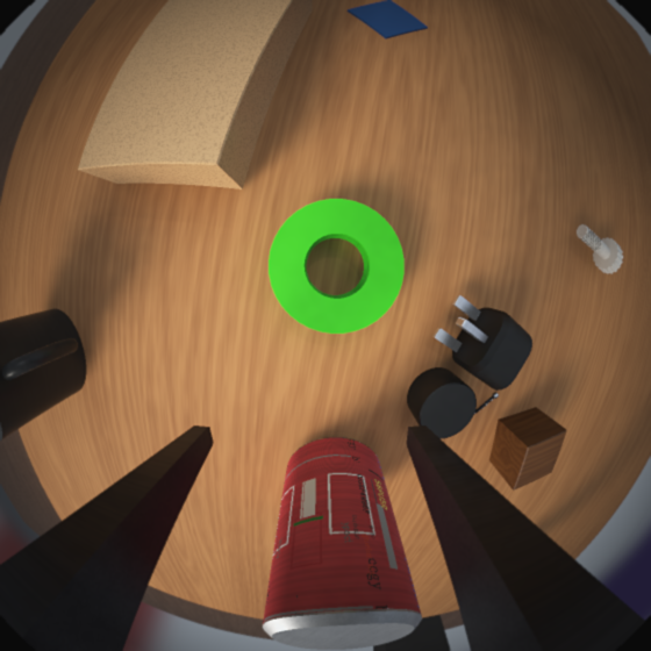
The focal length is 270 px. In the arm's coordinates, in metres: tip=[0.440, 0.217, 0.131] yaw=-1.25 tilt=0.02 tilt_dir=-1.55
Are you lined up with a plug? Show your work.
Plug: pixel (492, 347)
Going straight down, the gripper lands at: (311, 383)
Error right in the picture ~ 0.093 m
Error up in the picture ~ 0.030 m
Picture right, in the arm's axes = (cos(yaw), sin(yaw)) = (cos(-1.25), sin(-1.25)) = (0.315, -0.949)
Picture up, in the arm's axes = (-sin(yaw), cos(yaw)) = (0.949, 0.315)
Move = error right * picture right + error up * picture up = 0.093 * (0.315, -0.949) + 0.030 * (0.949, 0.315) = (0.058, -0.079) m
Target = tip + move = (0.440, 0.217) + (0.058, -0.079) = (0.498, 0.138) m
Distance to move = sqrt(0.058**2 + (-0.079)**2) = 0.098 m
Lined up (within 0.02 m)? 0.098 >= 0.02, so no
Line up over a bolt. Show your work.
Bolt: pixel (486, 402)
Going straight down, the gripper lands at: (311, 383)
Error right in the picture ~ 0.122 m
Error up in the picture ~ -0.023 m
Picture right, in the arm's axes = (cos(yaw), sin(yaw)) = (cos(-1.25), sin(-1.25)) = (0.315, -0.949)
Picture up, in the arm's axes = (-sin(yaw), cos(yaw)) = (0.949, 0.315)
Move = error right * picture right + error up * picture up = 0.122 * (0.315, -0.949) + (-0.023) * (0.949, 0.315) = (0.017, -0.123) m
Target = tip + move = (0.440, 0.217) + (0.017, -0.123) = (0.457, 0.094) m
Distance to move = sqrt(0.017**2 + (-0.123)**2) = 0.124 m
Lined up before the move (within 0.02 m)? 0.124 >= 0.02, so no
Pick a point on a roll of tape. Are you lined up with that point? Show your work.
Roll of tape: pixel (369, 238)
Going straight down, the gripper lands at: (311, 383)
Error right in the picture ~ 0.032 m
Error up in the picture ~ 0.082 m
Picture right, in the arm's axes = (cos(yaw), sin(yaw)) = (cos(-1.25), sin(-1.25)) = (0.315, -0.949)
Picture up, in the arm's axes = (-sin(yaw), cos(yaw)) = (0.949, 0.315)
Move = error right * picture right + error up * picture up = 0.032 * (0.315, -0.949) + 0.082 * (0.949, 0.315) = (0.088, -0.005) m
Target = tip + move = (0.440, 0.217) + (0.088, -0.005) = (0.528, 0.212) m
Distance to move = sqrt(0.088**2 + (-0.005)**2) = 0.088 m
Lined up (within 0.02 m)? 0.088 >= 0.02, so no
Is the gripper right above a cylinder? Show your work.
Cylinder: pixel (441, 401)
Going straight down, the gripper lands at: (311, 383)
Error right in the picture ~ 0.072 m
Error up in the picture ~ -0.003 m
Picture right, in the arm's axes = (cos(yaw), sin(yaw)) = (cos(-1.25), sin(-1.25)) = (0.315, -0.949)
Picture up, in the arm's axes = (-sin(yaw), cos(yaw)) = (0.949, 0.315)
Move = error right * picture right + error up * picture up = 0.072 * (0.315, -0.949) + (-0.003) * (0.949, 0.315) = (0.020, -0.069) m
Target = tip + move = (0.440, 0.217) + (0.020, -0.069) = (0.460, 0.148) m
Distance to move = sqrt(0.020**2 + (-0.069)**2) = 0.072 m
Lined up (within 0.02 m)? 0.072 >= 0.02, so no
